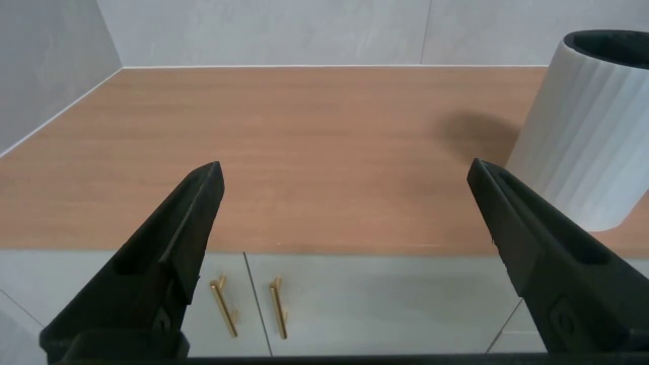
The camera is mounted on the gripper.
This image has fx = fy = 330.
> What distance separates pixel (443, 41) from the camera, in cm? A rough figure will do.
Looks like 81cm.
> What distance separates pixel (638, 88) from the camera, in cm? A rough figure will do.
Looks like 30cm.
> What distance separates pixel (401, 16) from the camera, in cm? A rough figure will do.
Looks like 78cm.
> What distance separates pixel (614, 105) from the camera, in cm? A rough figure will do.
Looks like 31cm.
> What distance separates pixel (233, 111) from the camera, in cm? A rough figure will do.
Looks like 66cm.
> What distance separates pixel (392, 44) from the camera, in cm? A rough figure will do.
Looks like 82cm.
